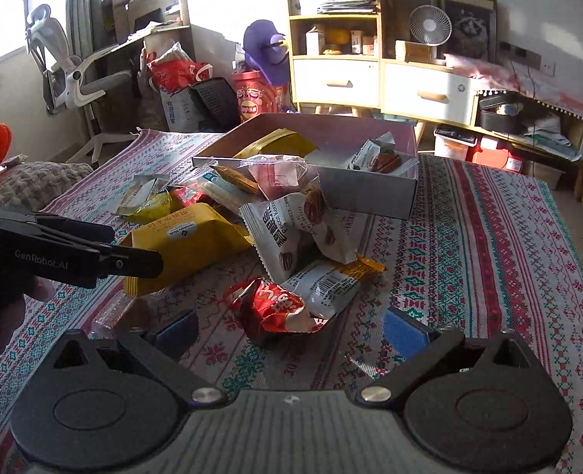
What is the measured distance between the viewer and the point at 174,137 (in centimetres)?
53.0

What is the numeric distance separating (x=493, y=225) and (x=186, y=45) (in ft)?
6.171

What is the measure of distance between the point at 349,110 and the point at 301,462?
4.260 feet

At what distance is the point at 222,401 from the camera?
0.173 feet

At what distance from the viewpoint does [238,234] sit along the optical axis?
226 millimetres

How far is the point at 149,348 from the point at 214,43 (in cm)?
181.7

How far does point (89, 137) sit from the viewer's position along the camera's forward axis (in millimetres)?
1586

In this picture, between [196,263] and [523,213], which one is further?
[523,213]

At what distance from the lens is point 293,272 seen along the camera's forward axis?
210 mm

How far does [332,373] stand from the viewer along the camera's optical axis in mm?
154

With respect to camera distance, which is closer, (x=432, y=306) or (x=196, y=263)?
(x=432, y=306)

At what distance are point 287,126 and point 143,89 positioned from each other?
1482 millimetres

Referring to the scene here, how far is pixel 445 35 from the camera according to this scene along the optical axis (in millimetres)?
804

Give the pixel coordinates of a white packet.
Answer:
(289, 237)

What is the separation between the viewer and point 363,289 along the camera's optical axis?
20.3 cm

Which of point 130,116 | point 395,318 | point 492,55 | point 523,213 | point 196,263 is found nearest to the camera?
point 395,318

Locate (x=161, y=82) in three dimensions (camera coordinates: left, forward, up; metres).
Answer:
(0.724, 1.323, 0.872)

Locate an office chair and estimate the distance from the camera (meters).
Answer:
(73, 79), 0.986 meters

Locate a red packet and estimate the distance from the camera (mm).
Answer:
(274,304), 152 mm

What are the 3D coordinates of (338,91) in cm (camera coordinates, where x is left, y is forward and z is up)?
(-19.4, 107.3, 60.3)
